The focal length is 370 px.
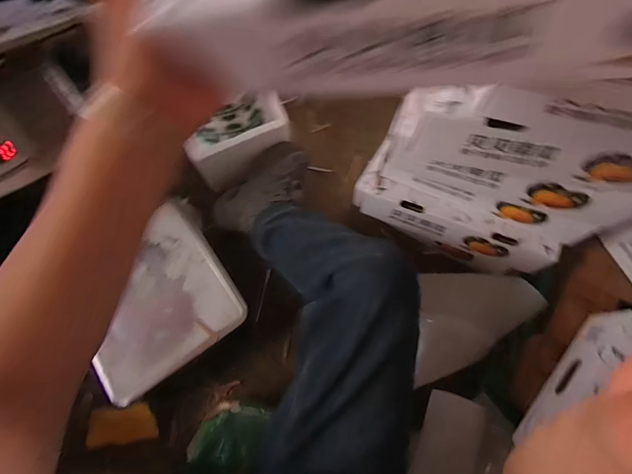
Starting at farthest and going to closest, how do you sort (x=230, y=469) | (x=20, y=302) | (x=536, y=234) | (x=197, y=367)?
(x=197, y=367), (x=536, y=234), (x=230, y=469), (x=20, y=302)

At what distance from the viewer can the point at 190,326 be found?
72.4 centimetres

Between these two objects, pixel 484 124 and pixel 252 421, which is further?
pixel 252 421

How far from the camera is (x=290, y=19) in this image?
160mm

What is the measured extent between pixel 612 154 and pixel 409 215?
12.70 inches

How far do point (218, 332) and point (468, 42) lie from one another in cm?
65.0

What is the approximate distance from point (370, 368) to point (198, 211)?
0.551 meters

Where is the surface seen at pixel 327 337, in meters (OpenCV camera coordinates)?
(0.015, 0.141, 0.520)

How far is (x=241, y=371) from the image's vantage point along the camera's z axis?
30.20 inches

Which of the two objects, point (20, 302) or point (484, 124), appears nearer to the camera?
point (20, 302)

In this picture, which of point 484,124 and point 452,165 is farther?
point 452,165

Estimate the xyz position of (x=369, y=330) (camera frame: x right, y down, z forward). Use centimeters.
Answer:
(6.9, 12.0, 48.0)

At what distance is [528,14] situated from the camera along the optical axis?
157 millimetres

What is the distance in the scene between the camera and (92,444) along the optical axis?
0.701 metres

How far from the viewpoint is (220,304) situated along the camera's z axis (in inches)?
28.78

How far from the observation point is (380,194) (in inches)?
27.76

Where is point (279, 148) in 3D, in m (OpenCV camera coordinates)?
(-0.080, -0.194, 0.805)

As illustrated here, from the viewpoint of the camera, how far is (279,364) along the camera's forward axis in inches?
30.20

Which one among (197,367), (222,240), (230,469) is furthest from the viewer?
(222,240)

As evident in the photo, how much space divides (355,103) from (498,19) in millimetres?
854

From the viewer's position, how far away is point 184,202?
888mm

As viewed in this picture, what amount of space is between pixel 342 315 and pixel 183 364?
37.9 cm

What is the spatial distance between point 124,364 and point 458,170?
0.692 meters
